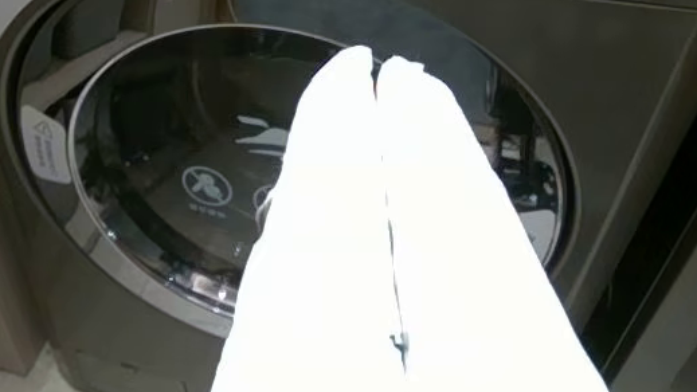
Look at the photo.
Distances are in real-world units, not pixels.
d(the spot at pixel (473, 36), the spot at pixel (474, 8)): 3 cm
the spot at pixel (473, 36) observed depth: 66 cm
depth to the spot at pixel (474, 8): 63 cm
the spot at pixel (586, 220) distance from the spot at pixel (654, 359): 24 cm
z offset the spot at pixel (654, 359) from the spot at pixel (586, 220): 15 cm
